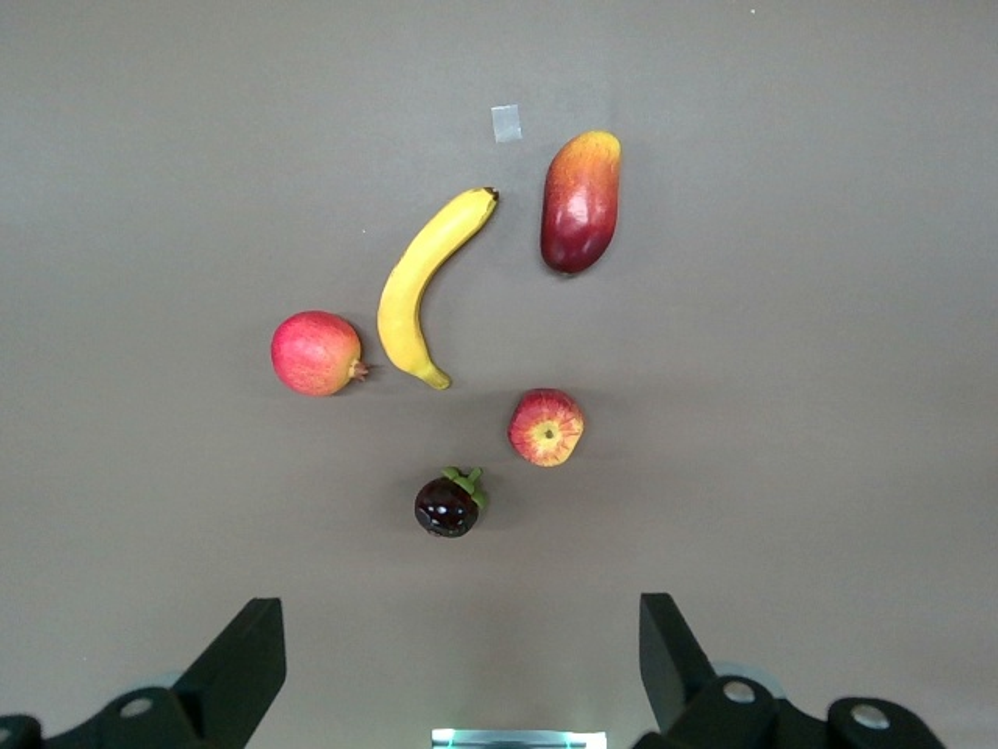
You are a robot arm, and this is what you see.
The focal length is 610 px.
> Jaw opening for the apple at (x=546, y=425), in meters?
Probably around 0.063 m.
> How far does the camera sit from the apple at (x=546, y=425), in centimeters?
Depth: 53.8 cm.
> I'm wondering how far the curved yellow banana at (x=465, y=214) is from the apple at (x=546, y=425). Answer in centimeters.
Looks like 19.8 cm.
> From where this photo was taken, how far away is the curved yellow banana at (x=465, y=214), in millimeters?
Estimated at 526 mm.
